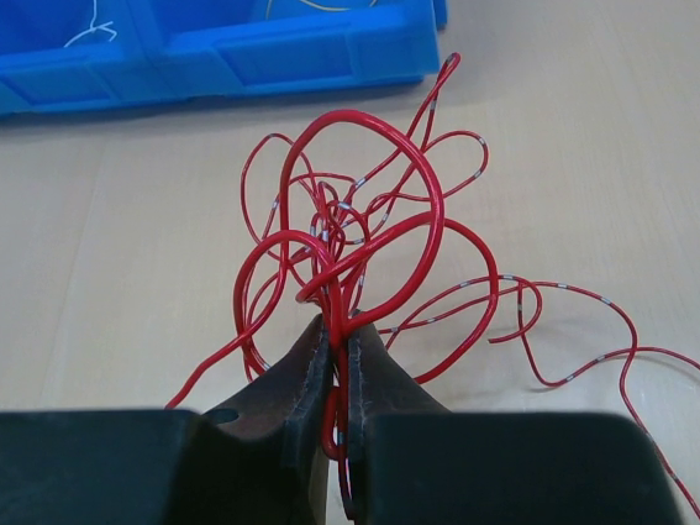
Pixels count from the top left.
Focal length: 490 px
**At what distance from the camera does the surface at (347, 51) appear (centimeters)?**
24.0

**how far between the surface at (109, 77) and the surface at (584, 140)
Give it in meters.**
0.261

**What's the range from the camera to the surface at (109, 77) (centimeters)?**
28.0

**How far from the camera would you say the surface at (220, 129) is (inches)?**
11.8

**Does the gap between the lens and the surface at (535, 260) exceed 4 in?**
yes

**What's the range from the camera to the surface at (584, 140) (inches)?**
9.2

